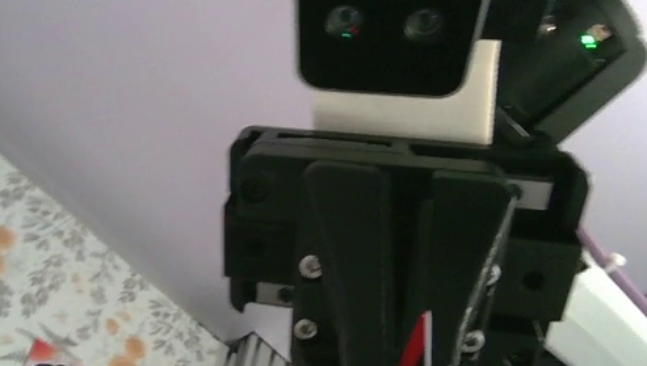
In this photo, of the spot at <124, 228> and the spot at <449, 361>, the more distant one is the spot at <124, 228>.
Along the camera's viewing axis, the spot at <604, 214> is 28.5 inches out.
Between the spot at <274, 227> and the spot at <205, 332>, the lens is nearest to the spot at <274, 227>.
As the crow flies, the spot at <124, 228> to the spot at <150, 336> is 6.4 inches.
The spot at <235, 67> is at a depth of 26.5 inches.
